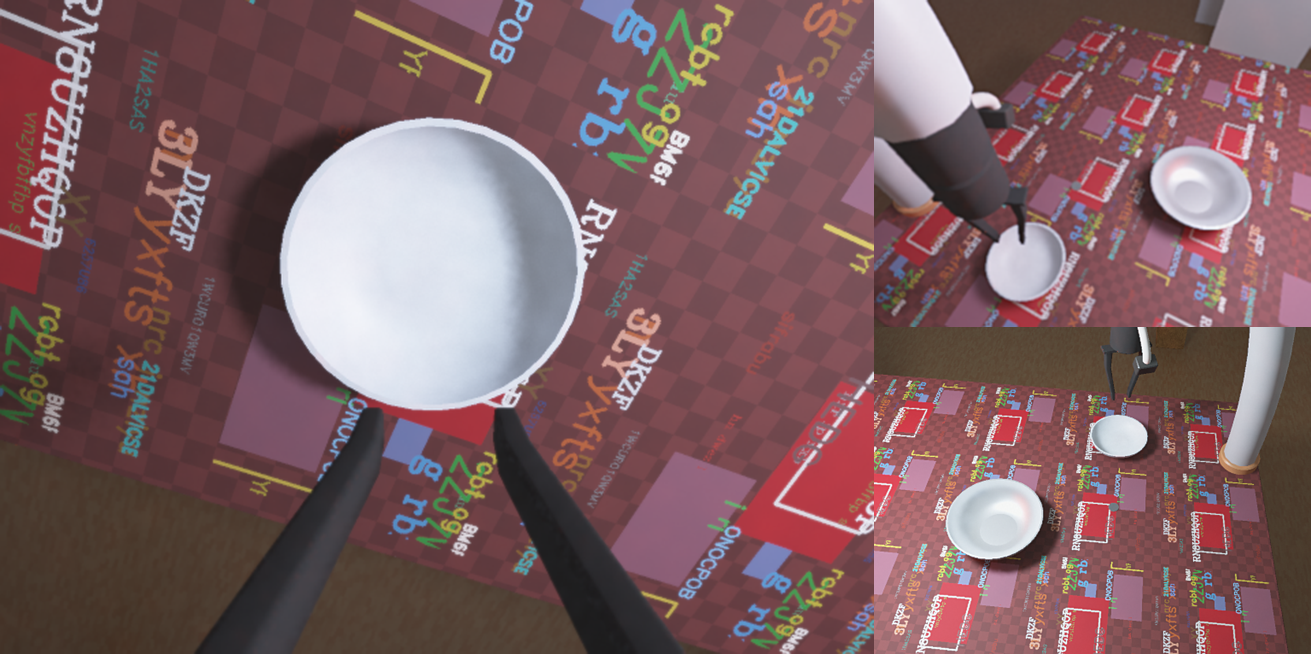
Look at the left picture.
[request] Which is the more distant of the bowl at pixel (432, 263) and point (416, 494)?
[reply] point (416, 494)
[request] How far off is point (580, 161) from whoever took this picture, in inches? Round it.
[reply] 11
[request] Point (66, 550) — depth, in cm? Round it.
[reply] 118
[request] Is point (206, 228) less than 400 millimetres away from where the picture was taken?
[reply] yes
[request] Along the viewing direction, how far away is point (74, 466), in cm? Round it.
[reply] 111
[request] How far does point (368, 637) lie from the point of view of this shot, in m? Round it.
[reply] 1.29
